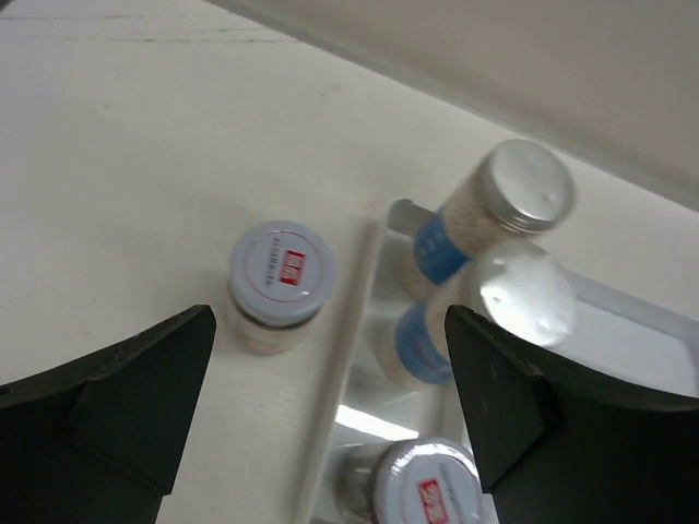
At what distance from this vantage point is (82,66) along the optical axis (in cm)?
37.5

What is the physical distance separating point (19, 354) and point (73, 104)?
0.698 feet

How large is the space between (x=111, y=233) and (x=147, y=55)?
0.627 feet

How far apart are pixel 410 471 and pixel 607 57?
43.8cm

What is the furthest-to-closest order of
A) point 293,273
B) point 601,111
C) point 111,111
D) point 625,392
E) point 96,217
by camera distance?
point 601,111
point 111,111
point 96,217
point 293,273
point 625,392

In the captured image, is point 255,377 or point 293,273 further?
point 255,377

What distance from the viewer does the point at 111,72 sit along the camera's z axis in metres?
0.380

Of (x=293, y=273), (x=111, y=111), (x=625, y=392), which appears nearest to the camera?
(x=625, y=392)

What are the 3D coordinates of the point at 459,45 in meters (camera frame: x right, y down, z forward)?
(0.126, -0.238, 0.452)

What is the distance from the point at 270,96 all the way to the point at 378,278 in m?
0.210

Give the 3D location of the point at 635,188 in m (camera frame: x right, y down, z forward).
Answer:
(0.353, -0.096, 0.506)

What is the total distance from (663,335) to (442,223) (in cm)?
30.0

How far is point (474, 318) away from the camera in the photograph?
0.412 feet

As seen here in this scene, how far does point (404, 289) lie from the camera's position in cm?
36.4

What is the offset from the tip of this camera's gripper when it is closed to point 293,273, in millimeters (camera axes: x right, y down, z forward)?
(-23, -14, 95)

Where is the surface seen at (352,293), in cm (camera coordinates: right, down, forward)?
(0.9, 2.0, 35.2)

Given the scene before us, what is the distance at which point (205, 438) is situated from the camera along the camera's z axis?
28.3cm

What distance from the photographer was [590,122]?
487 millimetres

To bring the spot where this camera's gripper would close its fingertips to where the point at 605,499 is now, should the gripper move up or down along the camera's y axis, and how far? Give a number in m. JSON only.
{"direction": "down", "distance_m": 0.017}

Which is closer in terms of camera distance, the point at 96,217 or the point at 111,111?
the point at 96,217

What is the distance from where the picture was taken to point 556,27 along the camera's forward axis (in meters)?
0.408

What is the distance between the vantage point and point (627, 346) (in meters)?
0.402

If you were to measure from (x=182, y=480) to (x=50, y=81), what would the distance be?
0.343 meters

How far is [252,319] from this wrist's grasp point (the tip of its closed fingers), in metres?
0.107

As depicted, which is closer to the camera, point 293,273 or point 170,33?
point 293,273

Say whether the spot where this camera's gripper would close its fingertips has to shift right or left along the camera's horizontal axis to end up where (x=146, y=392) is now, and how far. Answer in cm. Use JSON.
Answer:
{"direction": "left", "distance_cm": 4.3}

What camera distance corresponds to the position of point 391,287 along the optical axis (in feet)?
1.188
